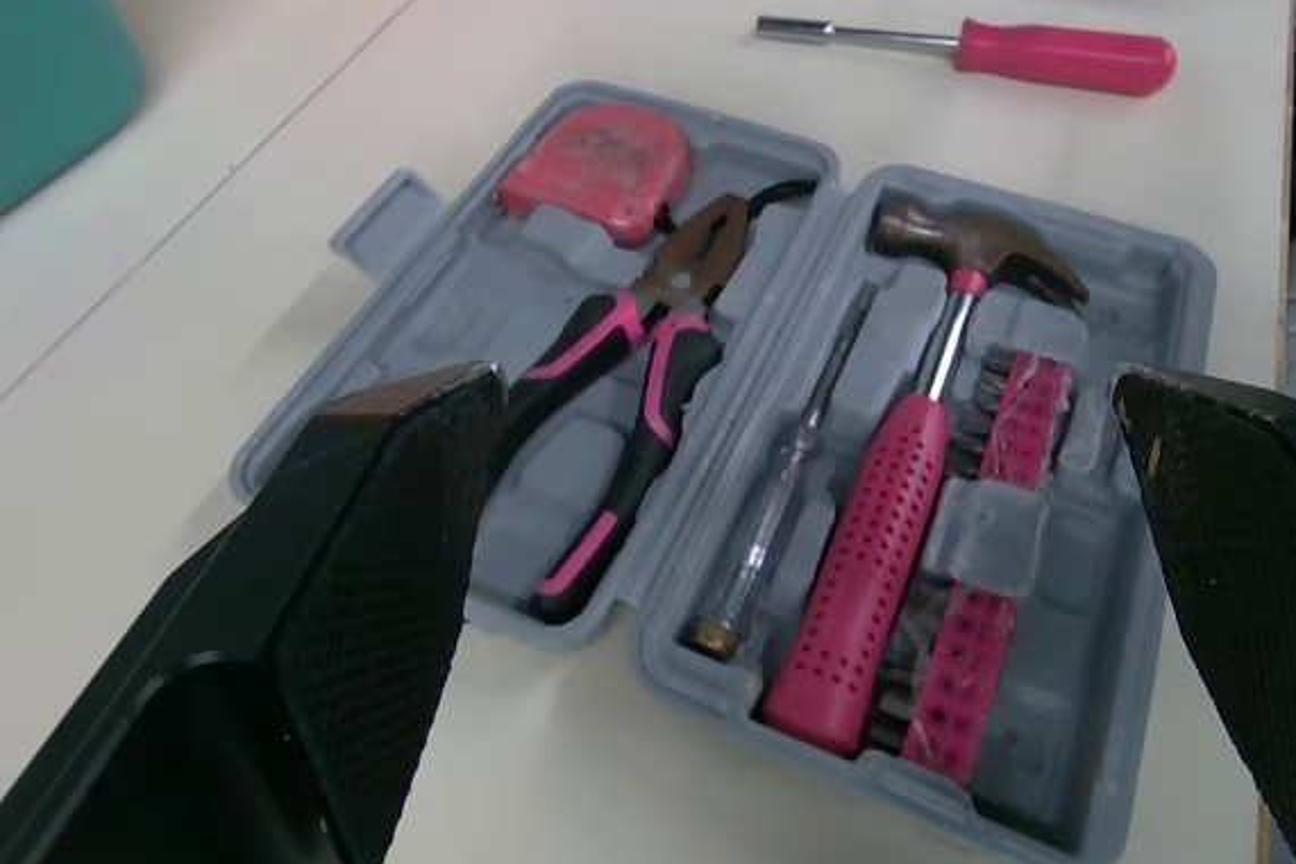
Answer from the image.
Planning a pinch grasp on the long pink handle seen at column 1131, row 64: how wide is it? (Unit: millimeters) 24
What is the longest dimension of the long pink handle seen at column 1131, row 64? (Unit: millimeters) 86
Which sits closer to the camera, the hammer seen at column 820, row 697 or the long pink handle seen at column 1131, row 64, in this frame? hammer
How far does the long pink handle seen at column 1131, row 64 sit from the hammer seen at column 820, row 697? (Unit: millimeters) 282
